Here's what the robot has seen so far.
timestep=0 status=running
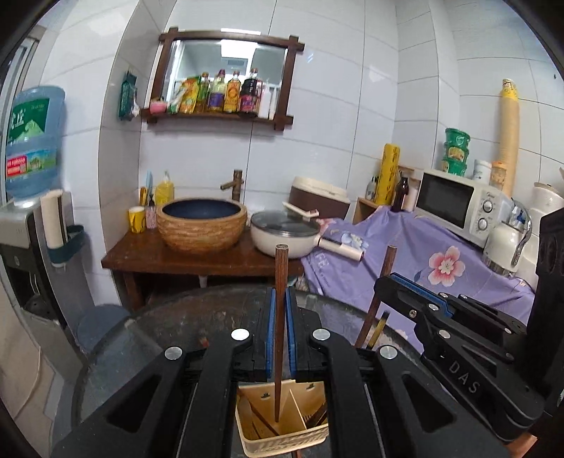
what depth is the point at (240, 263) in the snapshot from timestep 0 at 76.1 cm.
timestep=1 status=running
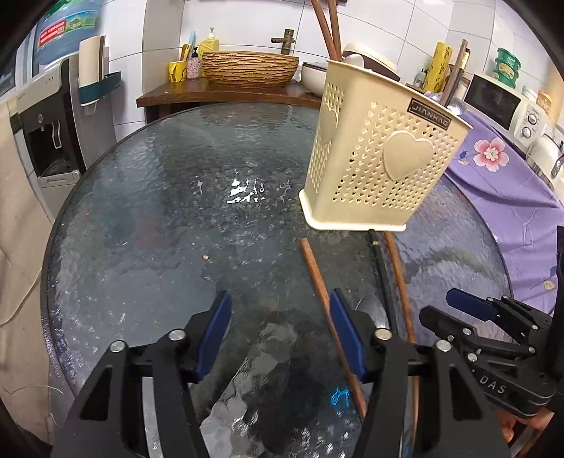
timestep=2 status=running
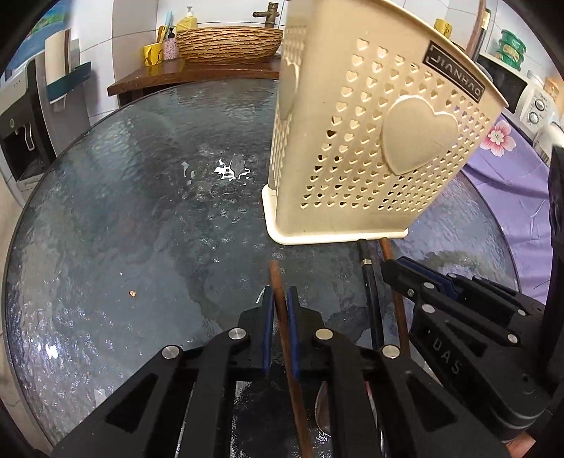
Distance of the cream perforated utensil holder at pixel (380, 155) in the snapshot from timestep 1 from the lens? 15.3 cm.
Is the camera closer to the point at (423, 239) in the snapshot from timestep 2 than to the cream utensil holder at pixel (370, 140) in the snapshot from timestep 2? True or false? False.
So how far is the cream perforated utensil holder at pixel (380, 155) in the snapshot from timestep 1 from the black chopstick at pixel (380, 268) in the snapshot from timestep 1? 10.6 cm.
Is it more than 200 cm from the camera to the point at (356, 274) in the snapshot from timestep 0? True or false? False.
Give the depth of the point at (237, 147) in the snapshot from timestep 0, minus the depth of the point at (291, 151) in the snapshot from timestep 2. 92.1 cm.
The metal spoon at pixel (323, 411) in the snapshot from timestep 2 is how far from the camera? 9.0 cm.
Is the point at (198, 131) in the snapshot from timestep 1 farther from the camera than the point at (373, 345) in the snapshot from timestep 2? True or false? True.
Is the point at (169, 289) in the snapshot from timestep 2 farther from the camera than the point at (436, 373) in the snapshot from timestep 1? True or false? True.
